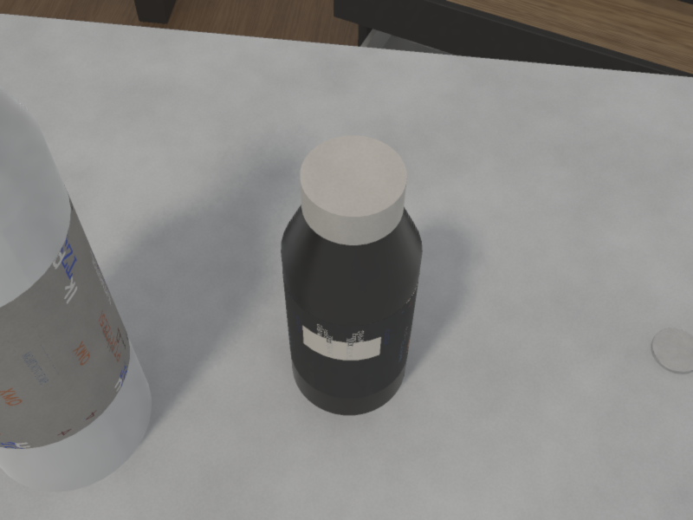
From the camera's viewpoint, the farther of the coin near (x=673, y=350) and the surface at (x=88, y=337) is the coin near (x=673, y=350).
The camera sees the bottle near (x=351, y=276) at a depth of 238 mm.
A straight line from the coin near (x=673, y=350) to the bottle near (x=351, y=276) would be 157 mm long.
